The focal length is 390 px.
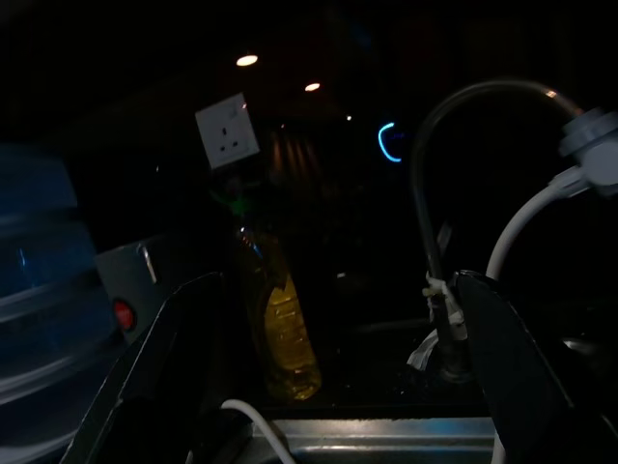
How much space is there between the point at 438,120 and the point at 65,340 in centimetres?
56.3

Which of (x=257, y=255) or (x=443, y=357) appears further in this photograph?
(x=257, y=255)

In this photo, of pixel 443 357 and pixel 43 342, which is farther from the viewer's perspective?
pixel 43 342

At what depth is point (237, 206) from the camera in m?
0.477

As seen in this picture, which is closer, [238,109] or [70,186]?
[238,109]

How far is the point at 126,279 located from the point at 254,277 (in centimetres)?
15.5

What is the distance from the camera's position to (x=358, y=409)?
442 millimetres

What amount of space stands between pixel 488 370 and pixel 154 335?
0.234ft

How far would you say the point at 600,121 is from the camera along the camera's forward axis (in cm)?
26.4

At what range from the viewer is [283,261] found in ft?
1.546

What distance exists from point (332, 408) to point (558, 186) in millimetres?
340

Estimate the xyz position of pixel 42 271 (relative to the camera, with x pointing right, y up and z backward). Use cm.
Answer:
(-39.0, -6.9, -55.8)

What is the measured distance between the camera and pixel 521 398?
72mm

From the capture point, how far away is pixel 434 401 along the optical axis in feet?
1.358

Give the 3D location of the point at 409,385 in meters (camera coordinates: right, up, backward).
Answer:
(0.116, -0.187, -0.447)

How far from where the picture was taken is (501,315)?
0.082 metres

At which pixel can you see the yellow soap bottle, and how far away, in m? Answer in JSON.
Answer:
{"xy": [275, 328], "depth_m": 0.491}

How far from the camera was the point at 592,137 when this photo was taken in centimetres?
26.5
